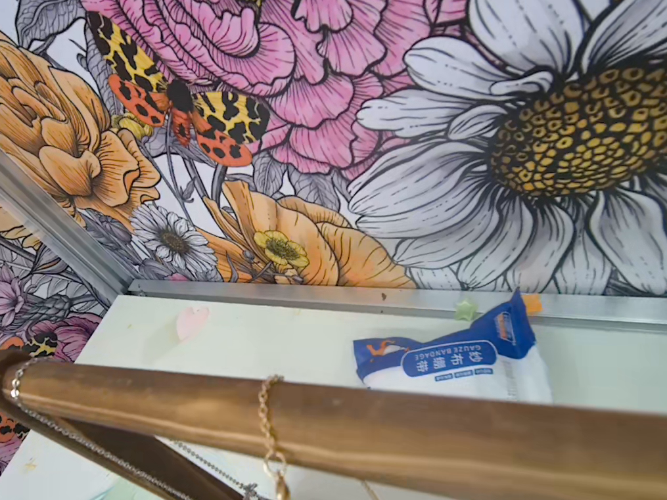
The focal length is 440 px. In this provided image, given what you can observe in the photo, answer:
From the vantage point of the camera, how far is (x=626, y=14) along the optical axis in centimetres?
23.8

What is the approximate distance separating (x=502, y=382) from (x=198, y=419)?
0.858 ft

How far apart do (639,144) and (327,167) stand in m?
0.20

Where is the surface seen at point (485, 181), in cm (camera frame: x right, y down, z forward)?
(10.4, -4.1, 33.0)

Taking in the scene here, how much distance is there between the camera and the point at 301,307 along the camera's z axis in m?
0.48

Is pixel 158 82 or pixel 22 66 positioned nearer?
pixel 158 82

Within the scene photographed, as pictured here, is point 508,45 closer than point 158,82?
Yes

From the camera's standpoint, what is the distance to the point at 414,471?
0.255ft

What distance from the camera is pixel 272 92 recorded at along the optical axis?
33.8 cm

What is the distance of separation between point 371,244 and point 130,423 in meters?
0.32

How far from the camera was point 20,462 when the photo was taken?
49.1cm

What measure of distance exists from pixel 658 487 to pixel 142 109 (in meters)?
0.42

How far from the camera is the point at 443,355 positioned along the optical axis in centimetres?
32.8

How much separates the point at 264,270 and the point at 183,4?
280 millimetres

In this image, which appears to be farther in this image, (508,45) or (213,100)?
(213,100)

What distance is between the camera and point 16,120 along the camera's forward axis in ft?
1.59

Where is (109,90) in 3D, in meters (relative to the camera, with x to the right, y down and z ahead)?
(-0.201, -0.130, 0.396)

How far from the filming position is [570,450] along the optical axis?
0.07m

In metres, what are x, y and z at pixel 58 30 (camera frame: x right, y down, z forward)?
(-0.226, -0.165, 0.366)

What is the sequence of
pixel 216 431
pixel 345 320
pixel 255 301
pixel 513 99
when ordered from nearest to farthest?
pixel 216 431 → pixel 513 99 → pixel 345 320 → pixel 255 301

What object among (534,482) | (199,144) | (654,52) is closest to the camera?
(534,482)

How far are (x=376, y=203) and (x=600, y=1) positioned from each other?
0.607ft

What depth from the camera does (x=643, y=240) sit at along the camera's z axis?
32.3cm
